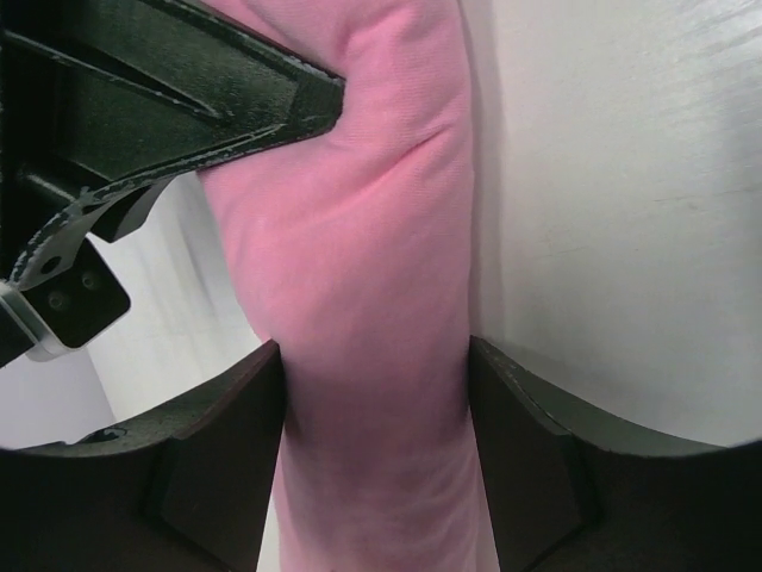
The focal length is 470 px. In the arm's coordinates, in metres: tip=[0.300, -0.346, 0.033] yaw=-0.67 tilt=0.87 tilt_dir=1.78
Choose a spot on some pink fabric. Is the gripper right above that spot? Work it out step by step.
Pink fabric: pixel (345, 225)
Spot straight below the gripper: (378, 354)
Offset right in the image ≈ 0.006 m, ignoring height (the point only appears left of the landing spot because of the viewpoint)
Offset up in the image ≈ 0.046 m
Image right, in the arm's axes = (cos(yaw), sin(yaw)) = (cos(-0.67), sin(-0.67)) = (0.784, -0.621)
Image up, in the arm's axes = (-sin(yaw), cos(yaw)) = (0.621, 0.784)
Move = offset right × image right + offset up × image up = 0.006 × (0.784, -0.621) + 0.046 × (0.621, 0.784) = (0.033, 0.032) m
Goal = tip + move = (0.300, -0.346) + (0.033, 0.032) = (0.333, -0.314) m
Length of the move = √(0.033² + 0.032²) = 0.046 m
Lined up (within 0.02 m)? 0.046 ≥ 0.02, so no
